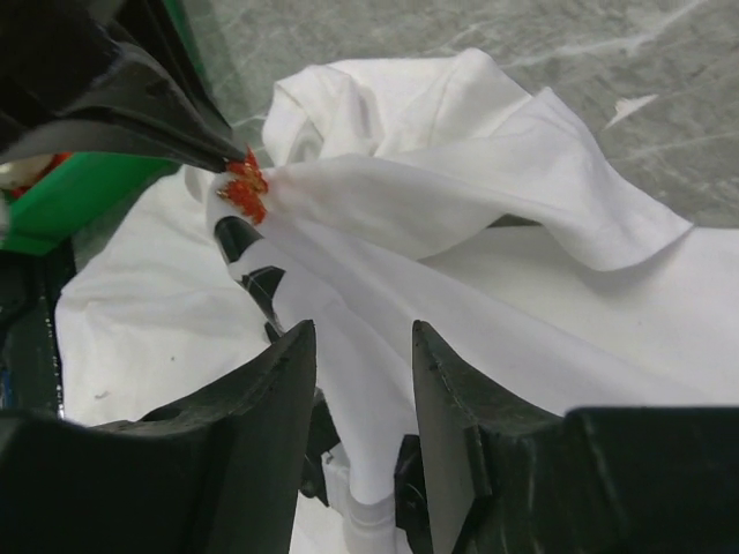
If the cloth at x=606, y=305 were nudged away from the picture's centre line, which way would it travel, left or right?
Right
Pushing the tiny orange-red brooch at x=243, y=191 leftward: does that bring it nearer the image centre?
No
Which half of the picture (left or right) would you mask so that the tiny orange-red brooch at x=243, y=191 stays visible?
Right
